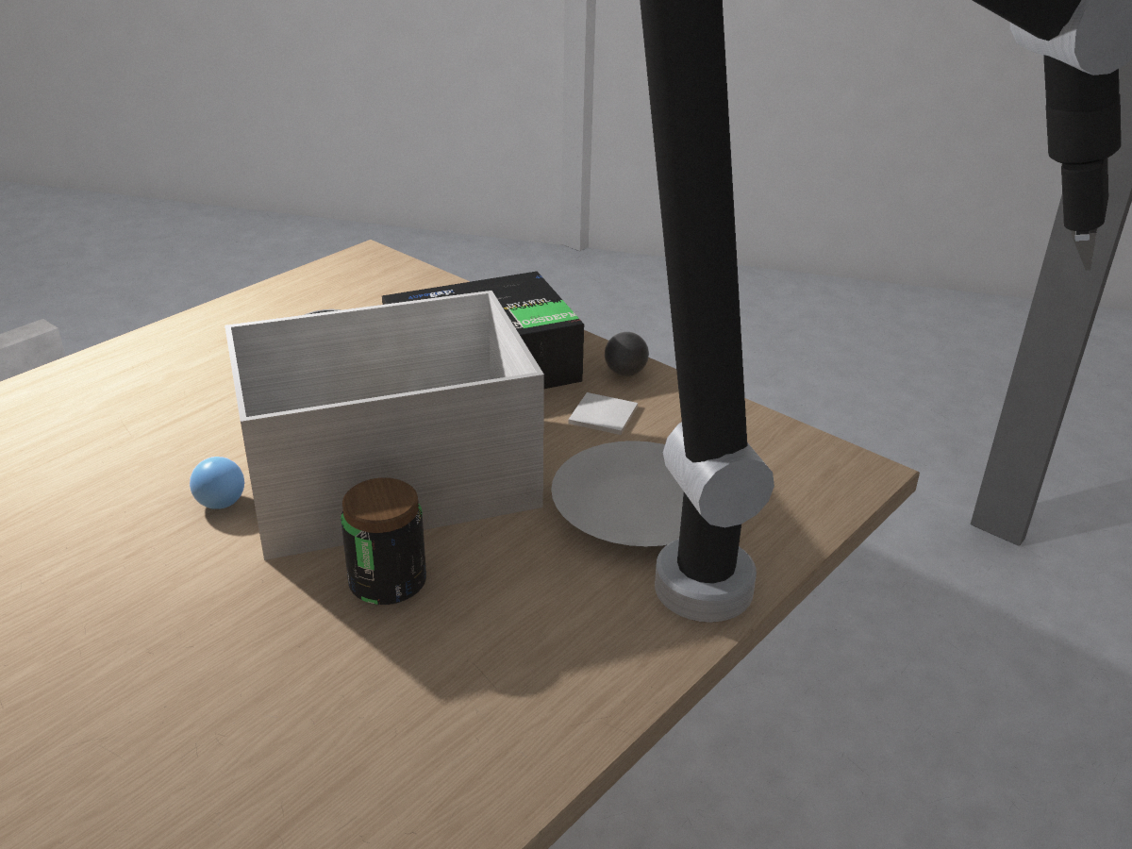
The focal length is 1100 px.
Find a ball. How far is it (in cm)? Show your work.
Position in the image: (217, 482)
Endpoints: (216, 457), (216, 508)
Size in pixels = 508 - 457 = 51 px
Real size ≈ 5.5 cm
Depth = focal length · real size / size in pixels = 1100 · 5.5 / 51 = 118.6 cm
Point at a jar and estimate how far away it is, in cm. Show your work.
Position in the image: (383, 541)
Endpoints: (377, 479), (391, 602)
Size in pixels = √((391 - 377)² + (602 - 479)²) = 124 px
Real size ≈ 12.0 cm
Depth = focal length · real size / size in pixels = 1100 · 12.0 / 124 = 106.5 cm
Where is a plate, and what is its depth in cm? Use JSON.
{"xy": [621, 493], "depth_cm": 122.8}
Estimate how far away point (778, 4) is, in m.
3.211
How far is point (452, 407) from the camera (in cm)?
110.4
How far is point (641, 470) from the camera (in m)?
1.262
